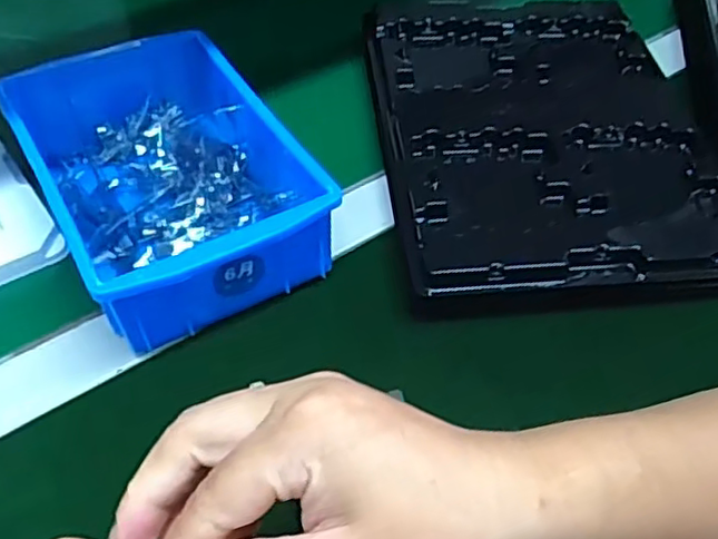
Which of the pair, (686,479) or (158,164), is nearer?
(686,479)

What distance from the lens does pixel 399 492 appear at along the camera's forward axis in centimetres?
19.0

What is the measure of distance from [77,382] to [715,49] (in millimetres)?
500

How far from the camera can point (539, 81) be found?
1.668 ft

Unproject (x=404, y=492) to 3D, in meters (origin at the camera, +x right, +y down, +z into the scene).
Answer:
(0.013, 0.062, 0.190)

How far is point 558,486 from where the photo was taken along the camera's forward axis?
208 mm

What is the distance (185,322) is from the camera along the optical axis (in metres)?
0.379

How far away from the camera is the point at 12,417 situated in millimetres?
361

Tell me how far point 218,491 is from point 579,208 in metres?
0.298

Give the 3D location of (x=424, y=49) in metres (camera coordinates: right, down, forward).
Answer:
(0.055, -0.181, 0.586)

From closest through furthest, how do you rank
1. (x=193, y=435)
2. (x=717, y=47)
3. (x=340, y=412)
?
(x=340, y=412)
(x=193, y=435)
(x=717, y=47)

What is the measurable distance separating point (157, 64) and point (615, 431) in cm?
38.4

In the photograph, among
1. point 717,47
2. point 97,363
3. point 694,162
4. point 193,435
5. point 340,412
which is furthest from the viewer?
point 717,47

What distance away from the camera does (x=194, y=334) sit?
0.387 meters

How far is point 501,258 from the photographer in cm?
38.0

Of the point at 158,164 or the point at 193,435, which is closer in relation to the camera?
the point at 193,435

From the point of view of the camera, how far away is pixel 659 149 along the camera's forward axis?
47.8 cm

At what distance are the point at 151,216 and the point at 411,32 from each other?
0.843ft

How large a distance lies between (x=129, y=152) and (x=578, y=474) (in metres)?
0.371

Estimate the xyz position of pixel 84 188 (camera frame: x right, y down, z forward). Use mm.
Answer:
(-172, -50, 459)

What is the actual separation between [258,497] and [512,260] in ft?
0.741

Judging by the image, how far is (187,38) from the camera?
1.581 feet

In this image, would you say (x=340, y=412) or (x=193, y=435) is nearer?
(x=340, y=412)
